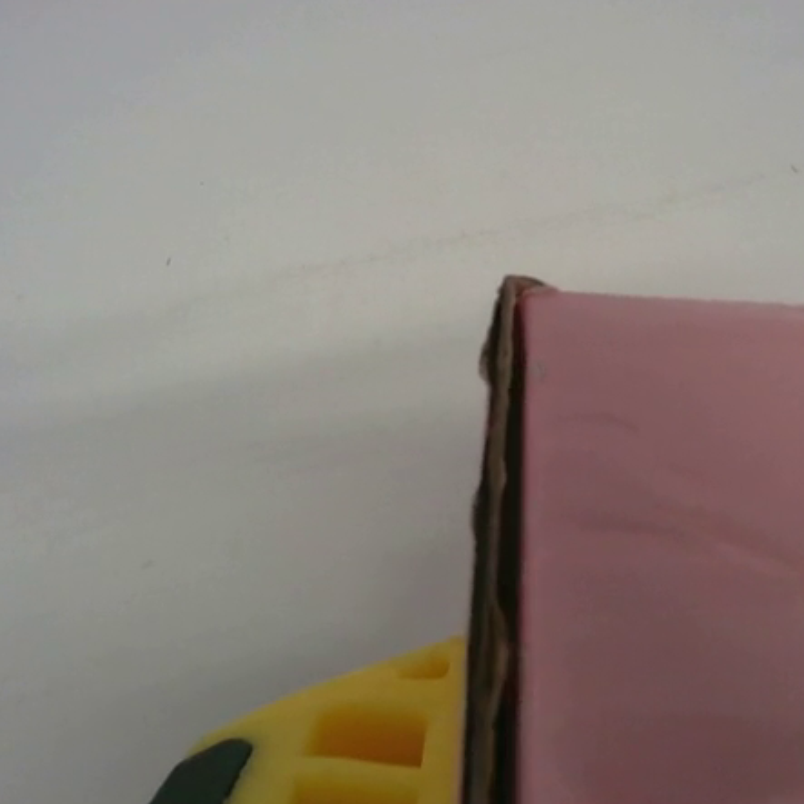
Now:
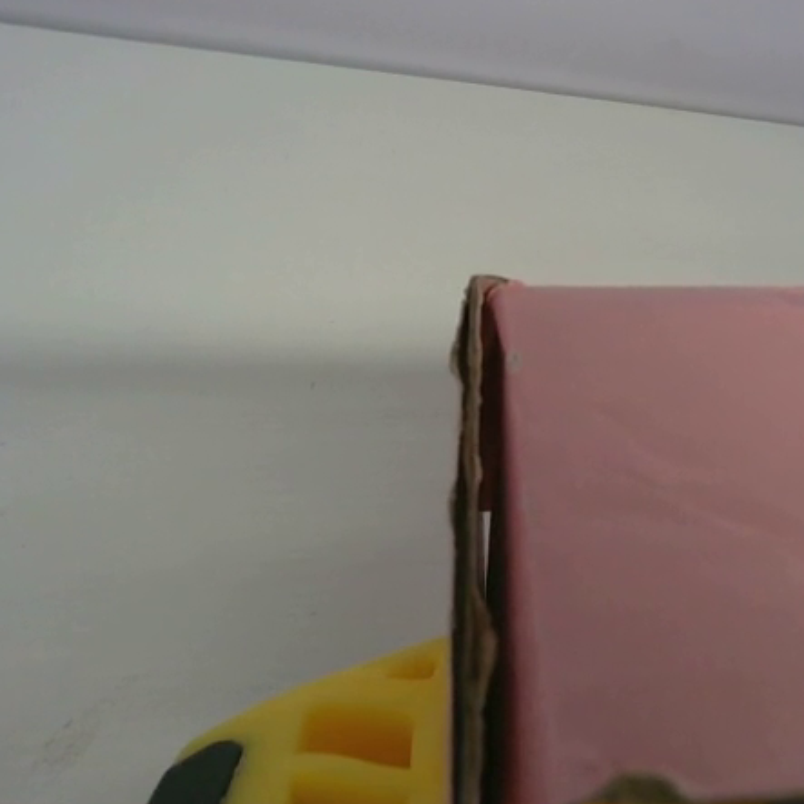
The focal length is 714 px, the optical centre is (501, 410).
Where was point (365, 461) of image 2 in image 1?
[239, 343]
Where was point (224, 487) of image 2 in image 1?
[36, 412]
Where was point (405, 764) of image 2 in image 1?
on the gripper
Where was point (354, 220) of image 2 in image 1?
[241, 63]
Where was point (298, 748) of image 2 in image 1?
on the gripper
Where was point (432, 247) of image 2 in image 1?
[345, 70]
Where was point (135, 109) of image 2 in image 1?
out of view
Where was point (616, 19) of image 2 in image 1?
out of view
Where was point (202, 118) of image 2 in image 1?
out of view
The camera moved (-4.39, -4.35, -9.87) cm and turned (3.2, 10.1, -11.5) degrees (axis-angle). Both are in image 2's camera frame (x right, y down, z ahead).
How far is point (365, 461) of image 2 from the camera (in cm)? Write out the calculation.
Match in image 1: (239, 343)
Lens distortion: small
Corrected for the turn = (239, 343) rotated by (-3.2, -10.1, 11.5) degrees = (104, 311)
Shift in x = 104 − 365 = -261 px
Pixels from centre = 104 − 501 = -397 px
Depth = (focal length × move right − pixels from centre × move ahead) / shift = (714 × (-4.39) − (-397) × (-9.87)) / (-261) = (-3134.46 − 3918.39) / (-261) = -7052.85 / (-261) = 27.0 cm
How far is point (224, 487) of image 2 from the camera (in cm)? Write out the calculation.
Match in image 1: (36, 412)
Lens distortion: small
Corrected for the turn = (36, 412) rotated by (-3.2, -10.1, 11.5) degrees = (-160, 335)
Shift in x = -160 − 224 = -384 px
Pixels from centre = -160 − 501 = -661 px
Depth = (focal length × move right − pixels from centre × move ahead) / shift = (714 × (-4.39) − (-661) × (-9.87)) / (-384) = (-3134.46 − 6524.07) / (-384) = -9658.53 / (-384) = 25.2 cm
